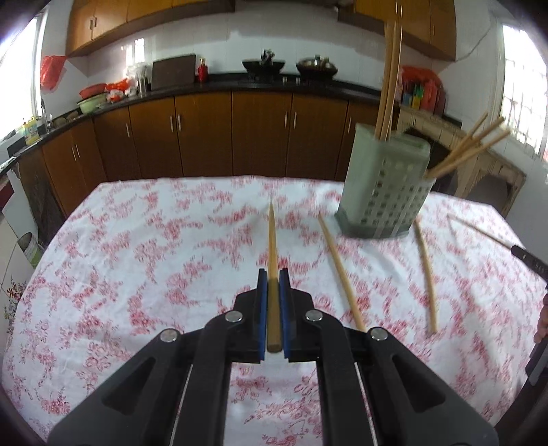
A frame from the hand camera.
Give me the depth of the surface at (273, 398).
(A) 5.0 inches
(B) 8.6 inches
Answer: (A) 5.0 inches
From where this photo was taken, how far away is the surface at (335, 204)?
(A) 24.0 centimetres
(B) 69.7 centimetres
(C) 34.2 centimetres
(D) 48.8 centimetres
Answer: (C) 34.2 centimetres
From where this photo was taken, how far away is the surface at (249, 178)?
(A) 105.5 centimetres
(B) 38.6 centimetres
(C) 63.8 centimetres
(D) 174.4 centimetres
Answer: (B) 38.6 centimetres
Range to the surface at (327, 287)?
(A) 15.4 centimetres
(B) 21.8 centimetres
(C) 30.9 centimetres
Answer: (B) 21.8 centimetres
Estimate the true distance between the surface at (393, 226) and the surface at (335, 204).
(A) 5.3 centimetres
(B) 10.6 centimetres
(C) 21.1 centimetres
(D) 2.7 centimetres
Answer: (B) 10.6 centimetres
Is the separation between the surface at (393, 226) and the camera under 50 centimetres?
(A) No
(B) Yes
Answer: (B) Yes
